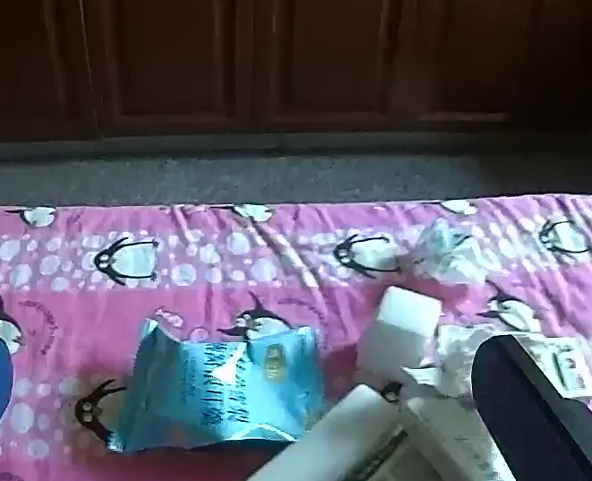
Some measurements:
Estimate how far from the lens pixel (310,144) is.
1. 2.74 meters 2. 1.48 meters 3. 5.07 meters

2

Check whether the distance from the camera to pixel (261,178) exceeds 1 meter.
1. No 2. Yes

2

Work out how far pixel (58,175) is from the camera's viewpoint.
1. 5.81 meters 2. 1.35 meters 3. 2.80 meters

2

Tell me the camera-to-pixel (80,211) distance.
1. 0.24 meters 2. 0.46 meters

2

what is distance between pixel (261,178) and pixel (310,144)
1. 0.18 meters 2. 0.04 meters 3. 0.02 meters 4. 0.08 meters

1

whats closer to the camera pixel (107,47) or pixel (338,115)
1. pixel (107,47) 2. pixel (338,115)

1

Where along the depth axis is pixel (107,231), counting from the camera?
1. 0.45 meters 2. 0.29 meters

1

